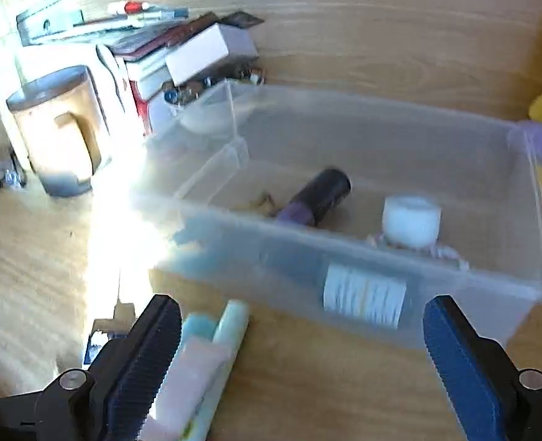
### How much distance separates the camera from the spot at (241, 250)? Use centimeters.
20.2

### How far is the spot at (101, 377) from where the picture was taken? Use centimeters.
7.4

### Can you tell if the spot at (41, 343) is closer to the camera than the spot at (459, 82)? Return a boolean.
True

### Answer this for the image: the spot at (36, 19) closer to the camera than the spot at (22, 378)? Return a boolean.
False

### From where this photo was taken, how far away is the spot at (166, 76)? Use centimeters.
39.2

